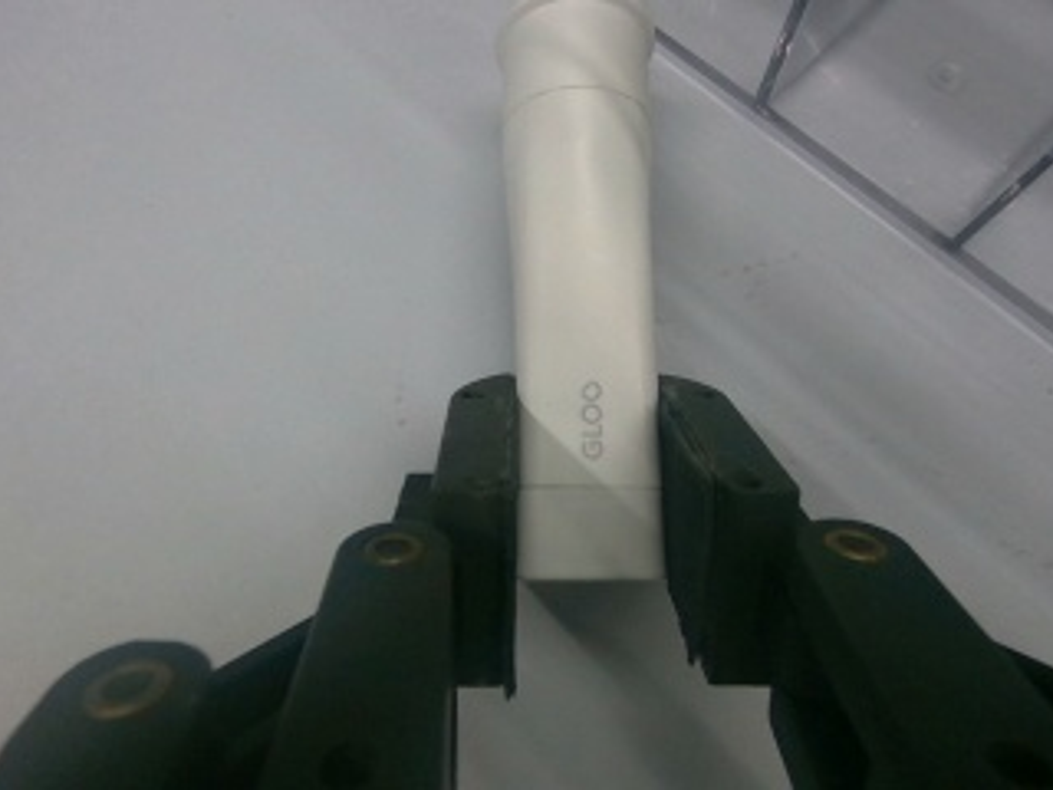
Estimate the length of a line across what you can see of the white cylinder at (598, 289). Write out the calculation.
Physical size ≈ 1.7 cm
Opposite edges: (516, 291), (650, 288)
Size in the image = √((650 − 516)² + (291 − 288)²) = 134 px
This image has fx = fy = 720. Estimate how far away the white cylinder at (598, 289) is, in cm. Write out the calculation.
Depth = focal length × physical size / size in the image = 720 × 1.7 / 134 = 9.1 cm
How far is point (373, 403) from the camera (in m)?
0.119
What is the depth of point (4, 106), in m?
0.139
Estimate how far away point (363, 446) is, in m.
0.117
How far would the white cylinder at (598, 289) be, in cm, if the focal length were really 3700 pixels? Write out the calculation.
Depth = focal length × physical size / size in the image = 3700 × 1.7 / 134 = 46.9 cm
